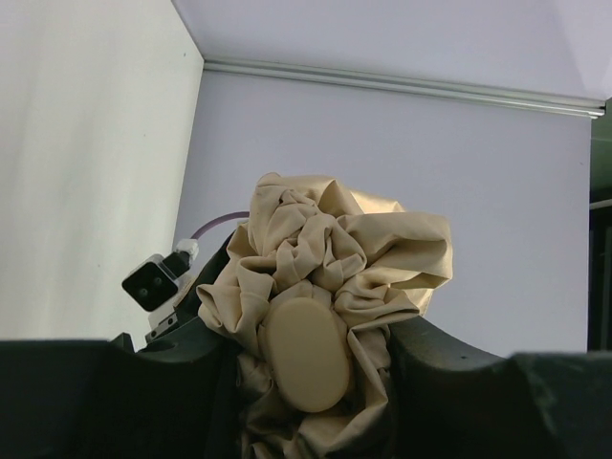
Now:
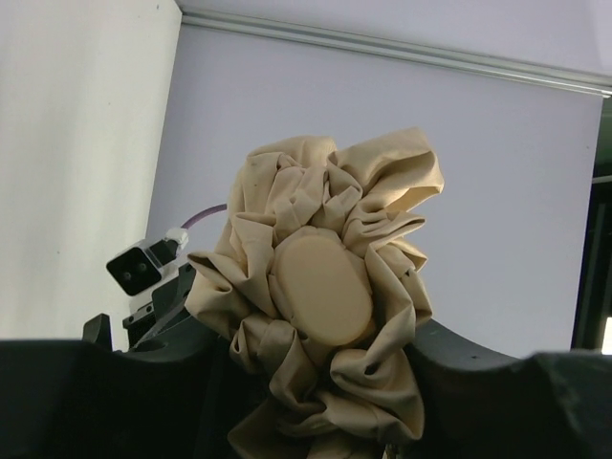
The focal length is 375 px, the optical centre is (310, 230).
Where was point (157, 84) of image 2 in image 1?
[184, 121]
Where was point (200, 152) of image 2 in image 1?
[221, 182]
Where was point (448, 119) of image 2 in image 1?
[450, 143]
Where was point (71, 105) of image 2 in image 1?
[117, 136]
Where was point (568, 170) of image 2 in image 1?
[567, 186]
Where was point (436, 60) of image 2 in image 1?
[434, 92]
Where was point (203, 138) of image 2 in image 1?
[224, 169]
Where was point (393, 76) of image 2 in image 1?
[396, 107]
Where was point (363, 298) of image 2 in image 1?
moved
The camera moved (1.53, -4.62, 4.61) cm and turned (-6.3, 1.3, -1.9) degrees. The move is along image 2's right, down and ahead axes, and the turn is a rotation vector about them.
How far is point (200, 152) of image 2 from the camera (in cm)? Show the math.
In image 1: (221, 182)
Lens distortion: small
Corrected for the turn = (221, 182) rotated by (6.3, -1.3, 1.9) degrees = (212, 136)
Shift in y = 136 - 152 = -16 px
Pixels from centre = 136 - 230 = -94 px
Depth = (focal length · move down - pixels from centre · move ahead) / shift = (375 · (-4.62) - (-94) · 4.61) / (-16) = (-1732.5 - (-433.34)) / (-16) = -1299.16 / (-16) = 81.2 cm
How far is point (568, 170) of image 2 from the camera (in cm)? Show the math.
In image 1: (567, 186)
Lens distortion: small
Corrected for the turn = (567, 186) rotated by (6.3, -1.3, 1.9) degrees = (561, 153)
Shift in y = 153 - 170 = -17 px
Pixels from centre = 153 - 230 = -77 px
Depth = (focal length · move down - pixels from centre · move ahead) / shift = (375 · (-4.62) - (-77) · 4.61) / (-17) = (-1732.5 - (-354.97)) / (-17) = -1377.53 / (-17) = 81.0 cm
